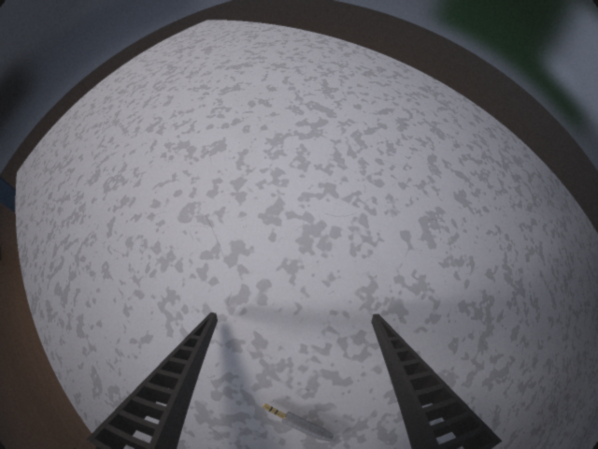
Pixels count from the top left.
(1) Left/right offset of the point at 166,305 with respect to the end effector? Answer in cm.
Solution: Just about 8.3 cm to the left.
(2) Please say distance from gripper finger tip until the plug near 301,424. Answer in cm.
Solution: The fingertips are 6.2 cm from the plug near 301,424.
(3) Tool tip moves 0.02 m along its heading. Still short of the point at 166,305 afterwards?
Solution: Nope.
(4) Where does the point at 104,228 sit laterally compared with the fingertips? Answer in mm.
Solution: Approximately 163 mm to the left.
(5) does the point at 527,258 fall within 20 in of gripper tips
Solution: Yep.
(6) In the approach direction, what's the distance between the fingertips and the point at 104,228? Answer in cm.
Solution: 4.5 cm in the pointing direction.
